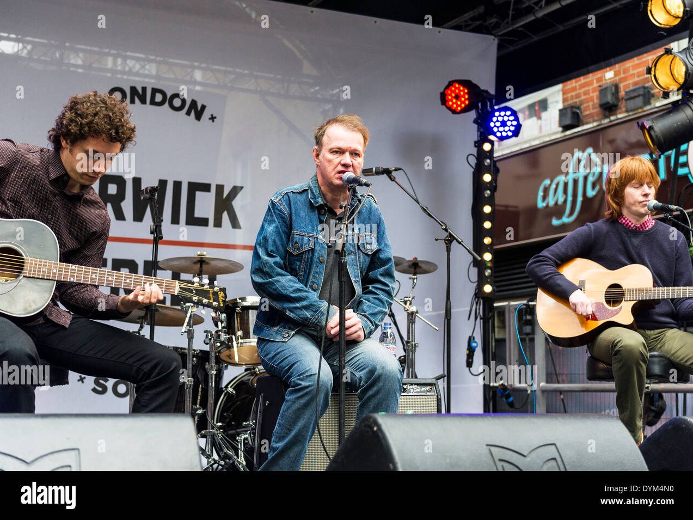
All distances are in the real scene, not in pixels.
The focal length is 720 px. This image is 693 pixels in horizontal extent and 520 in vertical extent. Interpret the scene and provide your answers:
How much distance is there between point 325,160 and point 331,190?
0.48ft

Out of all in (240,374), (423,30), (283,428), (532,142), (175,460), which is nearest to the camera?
(175,460)

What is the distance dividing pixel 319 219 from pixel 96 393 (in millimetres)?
3460

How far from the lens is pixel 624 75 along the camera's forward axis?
9.45m

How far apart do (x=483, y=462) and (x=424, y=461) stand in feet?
0.56

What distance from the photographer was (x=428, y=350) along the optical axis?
694 cm

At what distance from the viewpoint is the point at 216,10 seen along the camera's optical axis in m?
6.67

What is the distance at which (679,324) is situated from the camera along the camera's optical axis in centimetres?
433

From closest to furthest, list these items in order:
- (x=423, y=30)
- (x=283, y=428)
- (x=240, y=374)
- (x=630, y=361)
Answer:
(x=283, y=428) < (x=630, y=361) < (x=240, y=374) < (x=423, y=30)

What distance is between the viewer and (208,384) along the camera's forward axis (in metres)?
5.49

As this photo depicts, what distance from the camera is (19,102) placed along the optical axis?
608 cm

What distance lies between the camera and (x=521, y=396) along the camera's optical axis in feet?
30.3

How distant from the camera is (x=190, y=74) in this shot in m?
6.61

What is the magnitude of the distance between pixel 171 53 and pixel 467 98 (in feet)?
9.28

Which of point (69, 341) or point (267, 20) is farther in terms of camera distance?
point (267, 20)

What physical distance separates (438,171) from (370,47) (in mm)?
1401

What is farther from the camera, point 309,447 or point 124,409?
point 124,409

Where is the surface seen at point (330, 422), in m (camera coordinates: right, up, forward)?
(-0.07, -0.76, 3.37)

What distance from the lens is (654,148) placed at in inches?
209

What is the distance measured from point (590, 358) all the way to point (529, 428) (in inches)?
108

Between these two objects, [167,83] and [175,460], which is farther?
[167,83]

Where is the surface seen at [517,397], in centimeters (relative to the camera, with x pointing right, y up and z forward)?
(220, -177, 929)

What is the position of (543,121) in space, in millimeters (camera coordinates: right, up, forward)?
(2877, 2032, 10591)
